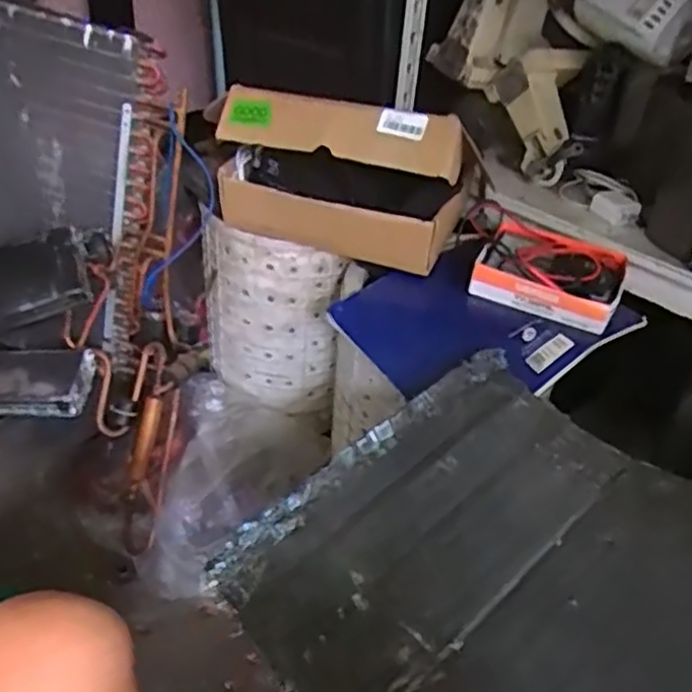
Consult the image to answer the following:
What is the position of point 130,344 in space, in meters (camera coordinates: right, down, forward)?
(-0.323, -0.002, 1.057)

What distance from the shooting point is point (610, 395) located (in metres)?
1.151

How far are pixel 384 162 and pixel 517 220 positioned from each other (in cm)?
22.9

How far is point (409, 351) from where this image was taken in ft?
2.669

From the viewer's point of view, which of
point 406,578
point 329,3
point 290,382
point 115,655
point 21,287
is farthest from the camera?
point 329,3

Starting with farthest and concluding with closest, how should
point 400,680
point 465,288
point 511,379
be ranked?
point 465,288, point 511,379, point 400,680

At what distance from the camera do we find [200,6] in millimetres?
1273

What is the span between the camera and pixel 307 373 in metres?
1.020

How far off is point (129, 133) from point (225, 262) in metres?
0.196

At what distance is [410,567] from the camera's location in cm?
56.1

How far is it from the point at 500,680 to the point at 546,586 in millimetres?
87

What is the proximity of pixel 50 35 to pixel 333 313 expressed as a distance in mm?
462

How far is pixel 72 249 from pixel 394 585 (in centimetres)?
61.8

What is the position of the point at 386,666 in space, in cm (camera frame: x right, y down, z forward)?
(2.9, 23.2, 50.0)

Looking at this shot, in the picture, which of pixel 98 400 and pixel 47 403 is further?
pixel 98 400

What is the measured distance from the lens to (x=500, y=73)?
1.019 metres

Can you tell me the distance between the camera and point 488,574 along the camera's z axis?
1.811ft

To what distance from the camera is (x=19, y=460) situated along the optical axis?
1051 millimetres

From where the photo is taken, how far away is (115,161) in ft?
3.036

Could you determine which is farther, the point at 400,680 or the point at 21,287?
the point at 21,287

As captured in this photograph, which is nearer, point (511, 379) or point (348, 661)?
point (348, 661)

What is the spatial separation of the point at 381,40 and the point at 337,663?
0.780m

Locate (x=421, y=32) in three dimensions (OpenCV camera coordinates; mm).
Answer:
(101, -416, 951)
